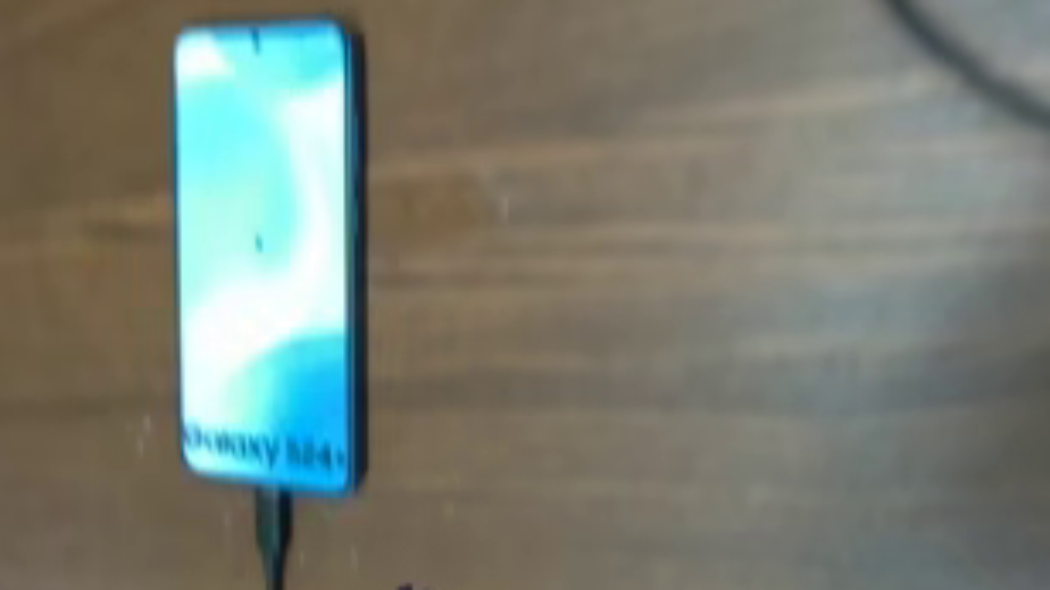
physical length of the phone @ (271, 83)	15.7 cm
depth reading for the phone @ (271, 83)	36.9 cm
